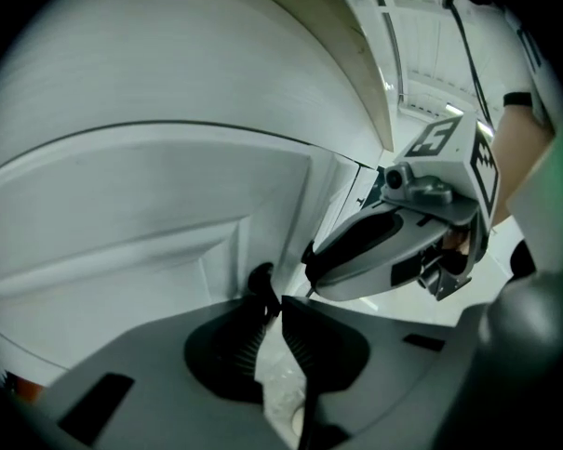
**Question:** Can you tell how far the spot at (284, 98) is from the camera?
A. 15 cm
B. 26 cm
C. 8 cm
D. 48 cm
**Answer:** C. 8 cm

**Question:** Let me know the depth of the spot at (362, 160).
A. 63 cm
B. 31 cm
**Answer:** B. 31 cm

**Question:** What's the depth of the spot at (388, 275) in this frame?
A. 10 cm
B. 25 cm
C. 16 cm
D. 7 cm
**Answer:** D. 7 cm

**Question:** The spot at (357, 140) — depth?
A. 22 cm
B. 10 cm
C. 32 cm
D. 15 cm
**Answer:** A. 22 cm

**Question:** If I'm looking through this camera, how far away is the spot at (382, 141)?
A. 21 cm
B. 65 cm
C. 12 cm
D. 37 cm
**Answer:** D. 37 cm

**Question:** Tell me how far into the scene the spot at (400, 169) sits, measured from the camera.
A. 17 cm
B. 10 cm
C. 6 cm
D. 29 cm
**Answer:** B. 10 cm

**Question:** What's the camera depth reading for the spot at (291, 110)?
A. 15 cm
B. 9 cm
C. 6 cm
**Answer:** B. 9 cm

